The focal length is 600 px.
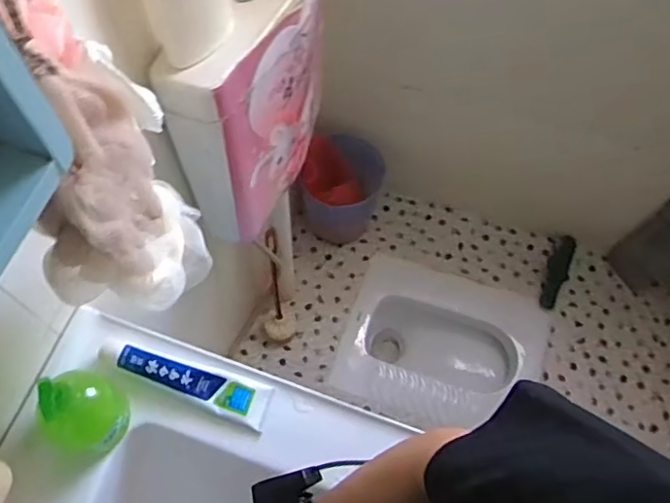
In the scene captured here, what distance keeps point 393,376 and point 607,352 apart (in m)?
0.54

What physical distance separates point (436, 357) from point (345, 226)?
449mm

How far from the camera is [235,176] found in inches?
34.14

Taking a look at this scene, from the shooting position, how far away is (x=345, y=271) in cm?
168.4

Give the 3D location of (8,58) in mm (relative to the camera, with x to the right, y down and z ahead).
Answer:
(-168, -99, 303)

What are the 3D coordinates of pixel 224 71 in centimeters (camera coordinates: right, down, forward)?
(-13.3, -21.4, 71.7)

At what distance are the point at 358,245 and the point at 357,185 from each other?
21.3cm

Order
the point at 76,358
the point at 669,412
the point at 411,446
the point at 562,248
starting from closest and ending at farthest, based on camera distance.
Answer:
the point at 411,446
the point at 76,358
the point at 669,412
the point at 562,248

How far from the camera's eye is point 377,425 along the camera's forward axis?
685mm

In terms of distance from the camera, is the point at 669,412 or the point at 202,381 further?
the point at 669,412

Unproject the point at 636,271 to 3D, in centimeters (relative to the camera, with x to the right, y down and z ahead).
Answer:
(77.4, 5.5, 159.4)

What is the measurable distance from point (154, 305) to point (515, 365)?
126.8 cm

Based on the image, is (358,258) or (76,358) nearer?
(76,358)

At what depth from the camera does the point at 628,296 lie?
1593 millimetres

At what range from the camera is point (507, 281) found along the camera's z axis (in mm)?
1639

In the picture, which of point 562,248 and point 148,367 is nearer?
point 148,367

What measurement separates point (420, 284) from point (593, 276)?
0.45 meters

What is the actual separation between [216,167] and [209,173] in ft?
0.08

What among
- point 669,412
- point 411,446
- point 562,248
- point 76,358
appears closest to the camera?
point 411,446

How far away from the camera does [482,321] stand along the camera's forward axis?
1.64 metres

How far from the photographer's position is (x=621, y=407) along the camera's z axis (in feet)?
4.81

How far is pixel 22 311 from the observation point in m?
0.68

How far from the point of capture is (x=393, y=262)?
169.9 cm
